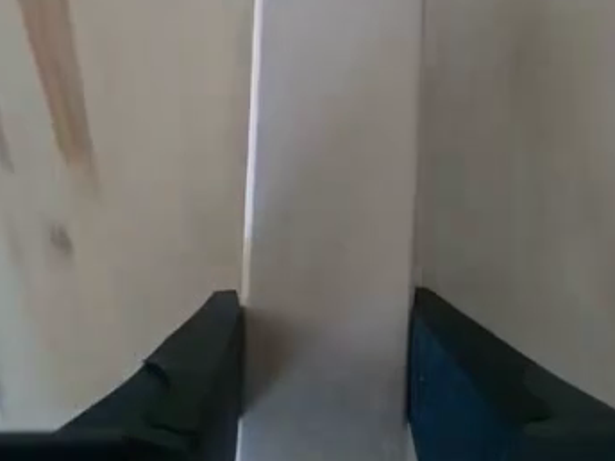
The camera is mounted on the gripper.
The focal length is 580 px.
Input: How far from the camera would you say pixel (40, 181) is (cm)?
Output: 11.8 cm
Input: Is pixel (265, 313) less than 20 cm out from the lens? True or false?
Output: true
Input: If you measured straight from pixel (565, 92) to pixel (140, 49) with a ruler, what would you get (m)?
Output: 0.093 m
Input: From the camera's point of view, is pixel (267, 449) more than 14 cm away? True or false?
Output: false
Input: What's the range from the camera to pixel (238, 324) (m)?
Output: 0.091 m
